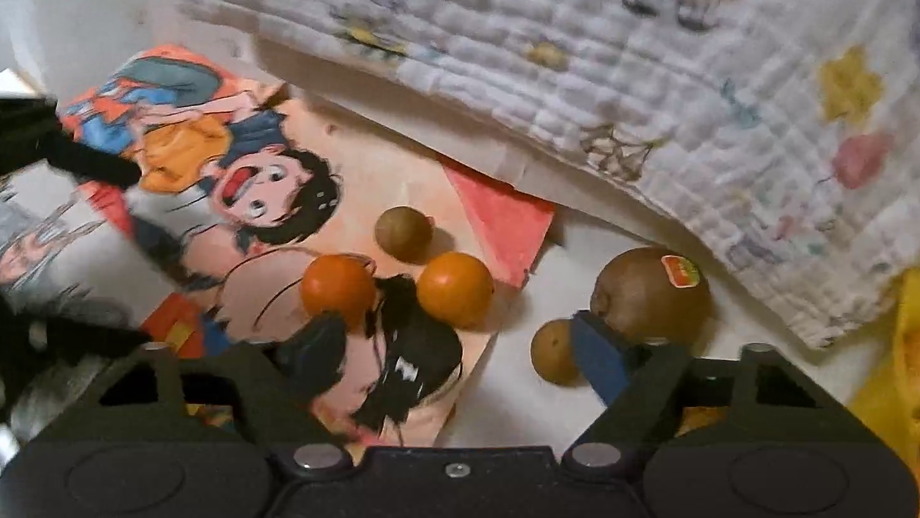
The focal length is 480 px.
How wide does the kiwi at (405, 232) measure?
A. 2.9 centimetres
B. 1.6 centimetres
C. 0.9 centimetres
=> A. 2.9 centimetres
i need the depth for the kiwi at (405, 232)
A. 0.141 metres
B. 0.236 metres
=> B. 0.236 metres
